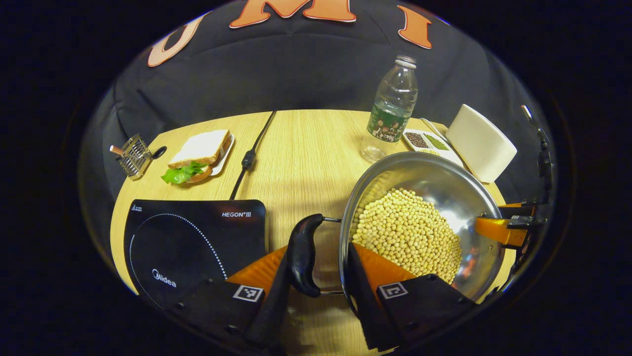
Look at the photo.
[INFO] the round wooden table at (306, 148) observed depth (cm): 29.1
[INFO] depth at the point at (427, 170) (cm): 17.9
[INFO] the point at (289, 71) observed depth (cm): 33.6
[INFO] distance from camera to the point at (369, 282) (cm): 7.4
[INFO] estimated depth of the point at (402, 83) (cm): 14.9
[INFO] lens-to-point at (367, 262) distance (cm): 9.8
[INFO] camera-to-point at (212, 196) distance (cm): 20.9
